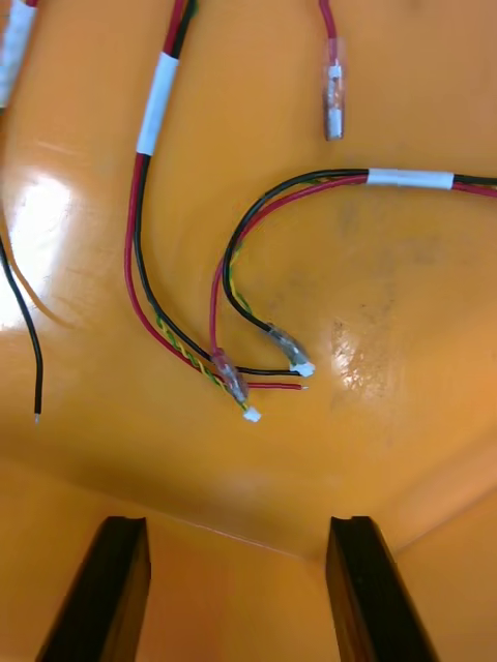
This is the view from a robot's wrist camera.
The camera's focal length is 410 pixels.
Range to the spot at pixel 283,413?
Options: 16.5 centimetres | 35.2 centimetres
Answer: 16.5 centimetres
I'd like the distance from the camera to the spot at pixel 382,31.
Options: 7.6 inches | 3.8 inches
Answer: 3.8 inches
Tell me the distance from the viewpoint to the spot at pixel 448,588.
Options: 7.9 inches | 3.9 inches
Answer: 7.9 inches
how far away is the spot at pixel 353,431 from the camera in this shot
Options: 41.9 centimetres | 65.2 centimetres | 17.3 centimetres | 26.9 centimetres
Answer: 17.3 centimetres
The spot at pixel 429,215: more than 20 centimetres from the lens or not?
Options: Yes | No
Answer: No
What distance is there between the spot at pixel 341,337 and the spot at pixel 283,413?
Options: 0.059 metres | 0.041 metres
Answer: 0.041 metres
